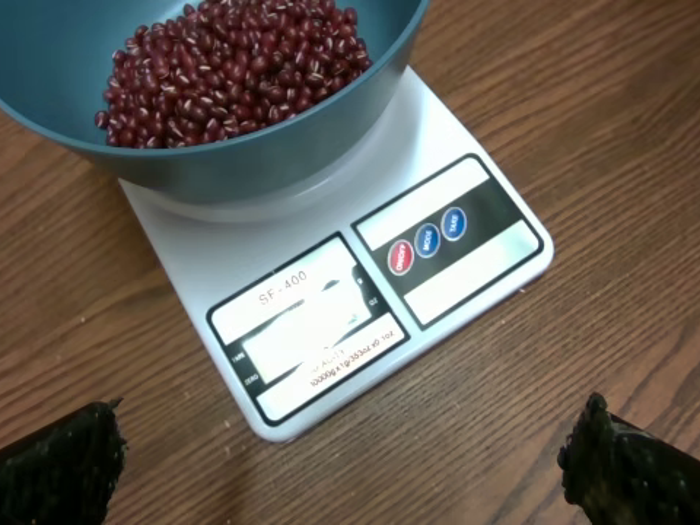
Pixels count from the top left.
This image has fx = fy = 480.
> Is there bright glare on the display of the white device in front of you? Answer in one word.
Yes
> I want to know how far the bowl seen at (59,101) is from the scale seen at (374,292).
The bowl seen at (59,101) and the scale seen at (374,292) sit about 5.9 in from each other.
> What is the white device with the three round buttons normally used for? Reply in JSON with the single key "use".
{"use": "weighing things, such as food ingredients"}
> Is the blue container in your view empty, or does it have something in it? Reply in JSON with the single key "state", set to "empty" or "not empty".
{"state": "not empty"}
> What is the depth value of the scale seen at (374,292)?
Measured from the camera, the scale seen at (374,292) is 8.0 in away.
> Compared with the surface at (13,206), is the bowl seen at (59,101) farther from the camera?
No.
> I want to know how far the surface at (257,158) is from the camera.
The depth of the surface at (257,158) is 5.7 in.
